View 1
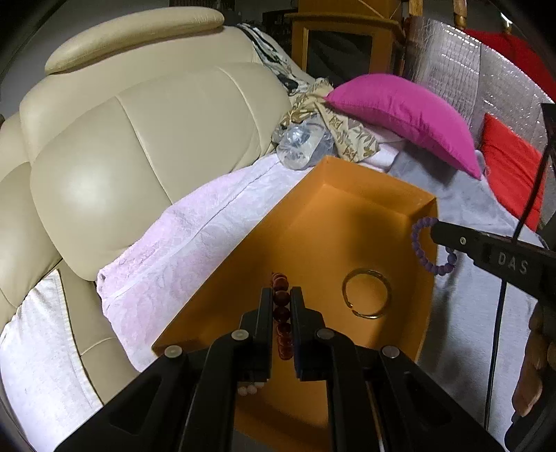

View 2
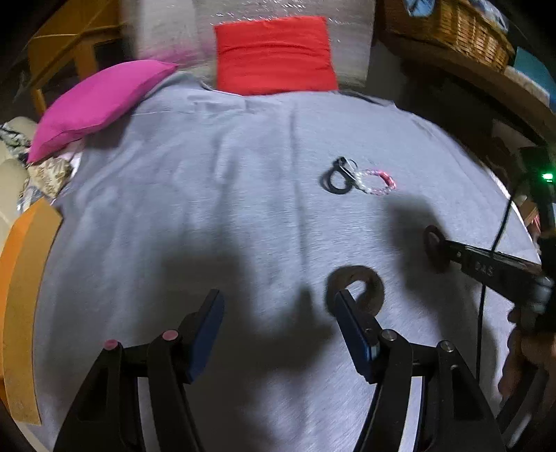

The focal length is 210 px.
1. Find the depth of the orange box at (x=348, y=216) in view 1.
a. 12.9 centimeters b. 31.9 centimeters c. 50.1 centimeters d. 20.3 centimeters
b. 31.9 centimeters
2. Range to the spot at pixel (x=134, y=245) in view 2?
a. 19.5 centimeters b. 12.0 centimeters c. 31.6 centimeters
a. 19.5 centimeters
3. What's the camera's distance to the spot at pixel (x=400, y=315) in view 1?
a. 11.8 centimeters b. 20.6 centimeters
b. 20.6 centimeters
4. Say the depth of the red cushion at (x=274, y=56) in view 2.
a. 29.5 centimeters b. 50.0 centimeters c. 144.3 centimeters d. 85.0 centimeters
b. 50.0 centimeters
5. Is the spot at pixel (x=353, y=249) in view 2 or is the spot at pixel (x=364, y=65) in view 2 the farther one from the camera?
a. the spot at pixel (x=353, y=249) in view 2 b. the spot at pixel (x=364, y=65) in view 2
b. the spot at pixel (x=364, y=65) in view 2
